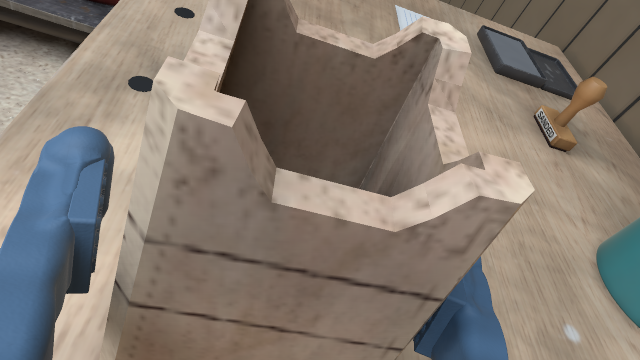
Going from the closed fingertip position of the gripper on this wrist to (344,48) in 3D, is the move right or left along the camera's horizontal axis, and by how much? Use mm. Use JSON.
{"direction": "right", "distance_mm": 20}

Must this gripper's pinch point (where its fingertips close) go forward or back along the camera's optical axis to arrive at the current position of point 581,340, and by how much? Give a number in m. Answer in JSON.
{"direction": "forward", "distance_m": 0.148}

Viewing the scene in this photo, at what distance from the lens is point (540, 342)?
0.884ft

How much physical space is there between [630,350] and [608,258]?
7.2cm

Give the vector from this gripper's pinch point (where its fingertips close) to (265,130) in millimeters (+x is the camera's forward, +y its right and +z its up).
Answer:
(1, -4, 28)

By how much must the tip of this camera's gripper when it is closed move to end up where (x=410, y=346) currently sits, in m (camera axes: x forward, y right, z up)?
(0.101, 0.066, -0.085)

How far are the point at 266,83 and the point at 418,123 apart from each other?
46 mm

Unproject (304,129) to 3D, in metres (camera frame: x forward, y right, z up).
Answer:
(0.134, -0.005, 0.017)

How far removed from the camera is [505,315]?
27.5cm

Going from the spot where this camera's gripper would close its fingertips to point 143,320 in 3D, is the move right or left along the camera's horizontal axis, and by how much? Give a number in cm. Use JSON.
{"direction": "left", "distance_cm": 2.6}

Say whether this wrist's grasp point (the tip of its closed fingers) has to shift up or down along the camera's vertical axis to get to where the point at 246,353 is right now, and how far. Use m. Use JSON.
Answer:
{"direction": "down", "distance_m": 0.032}

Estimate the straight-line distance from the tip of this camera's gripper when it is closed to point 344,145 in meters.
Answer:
0.032

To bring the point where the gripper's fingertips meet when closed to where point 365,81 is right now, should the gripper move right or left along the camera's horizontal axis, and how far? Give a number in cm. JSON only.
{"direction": "right", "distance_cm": 2.7}

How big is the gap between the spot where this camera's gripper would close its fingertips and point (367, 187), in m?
0.034

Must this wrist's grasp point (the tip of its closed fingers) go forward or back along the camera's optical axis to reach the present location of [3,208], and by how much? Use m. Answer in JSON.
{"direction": "forward", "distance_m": 0.076}

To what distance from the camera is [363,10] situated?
533 millimetres

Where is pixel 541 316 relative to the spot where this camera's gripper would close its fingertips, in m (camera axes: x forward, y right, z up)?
(0.150, 0.168, -0.084)

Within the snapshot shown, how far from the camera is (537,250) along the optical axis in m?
0.330

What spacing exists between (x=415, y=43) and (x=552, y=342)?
0.836 ft

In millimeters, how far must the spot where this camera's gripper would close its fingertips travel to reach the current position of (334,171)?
28
